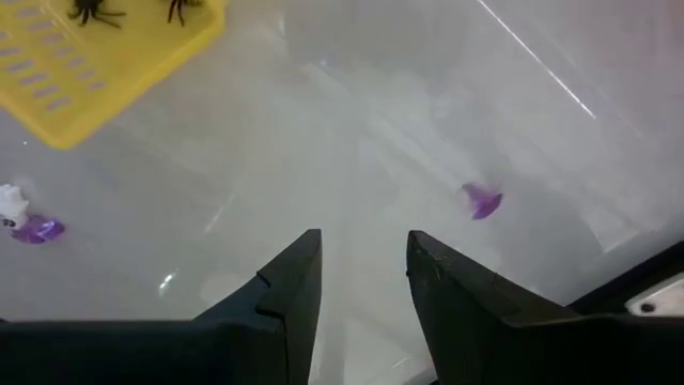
Quick one: depth of the spot at column 627, row 27? No need to be exact. Spell it out. -> seventeen centimetres
Quick one: depth of the spot at column 40, row 194? No need to be exact. Spell it out. -> twenty-five centimetres
Quick one: depth of the spot at column 84, row 303? No need to be exact. Spell it out. -> thirty-two centimetres
Quick one: depth of the spot at column 257, row 226? No need to be exact. Spell it out. -> twenty-five centimetres
Quick one: depth of the spot at column 367, row 245? No need to be exact. Spell it out. -> twenty-five centimetres
